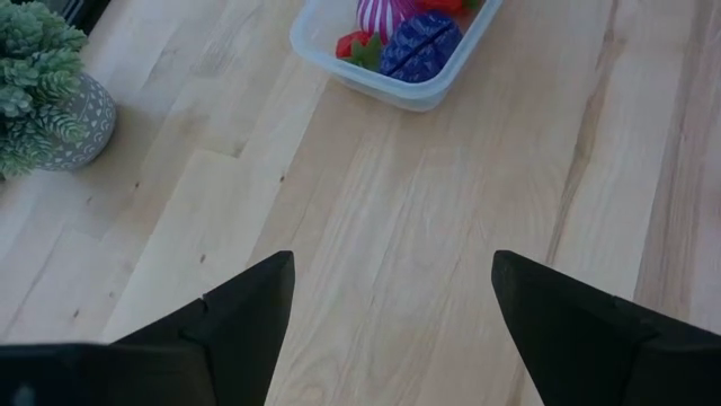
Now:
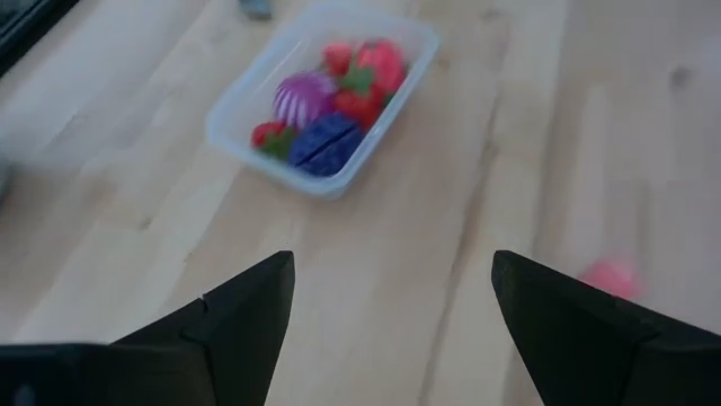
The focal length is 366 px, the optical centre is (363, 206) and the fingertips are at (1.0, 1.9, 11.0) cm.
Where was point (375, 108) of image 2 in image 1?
[474, 1]
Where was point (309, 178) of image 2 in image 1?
[402, 86]
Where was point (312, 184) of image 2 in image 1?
[406, 92]
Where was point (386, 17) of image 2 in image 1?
out of view
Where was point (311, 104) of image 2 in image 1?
[399, 5]
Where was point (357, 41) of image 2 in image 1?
out of view
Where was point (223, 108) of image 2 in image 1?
[307, 17]
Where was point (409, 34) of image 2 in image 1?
out of view
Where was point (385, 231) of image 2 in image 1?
[487, 142]
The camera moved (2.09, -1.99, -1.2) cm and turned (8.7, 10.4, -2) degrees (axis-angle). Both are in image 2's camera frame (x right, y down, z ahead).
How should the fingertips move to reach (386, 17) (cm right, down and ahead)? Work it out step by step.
In image 1: out of view, so can't triangulate
Depth ≈ 30.4 cm
Right of the camera = (x - centre x) × depth / focal length = (386 - 363) × 30.4 / 366 = 1.9 cm
Down from the camera = (y - centre y) × depth / focal length = (17 - 206) × 30.4 / 366 = -15.7 cm
From the fingertips = (right, down, depth) - fingertips = (1.9, -15.7, 30.4) - (1.0, 1.9, 11.0) = (0.9, -17.6, 19.4) cm
Between the fingers? no
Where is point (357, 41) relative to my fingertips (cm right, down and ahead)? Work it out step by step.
In image 1: out of view, so can't triangulate
Depth ≈ 31.9 cm
Right of the camera = (x - centre x) × depth / focal length = (357 - 363) × 31.9 / 366 = -0.5 cm
Down from the camera = (y - centre y) × depth / focal length = (41 - 206) × 31.9 / 366 = -14.4 cm
From the fingertips = (right, down, depth) - fingertips = (-0.5, -14.4, 31.9) - (1.0, 1.9, 11.0) = (-1.5, -16.3, 20.9) cm
Between the fingers? no
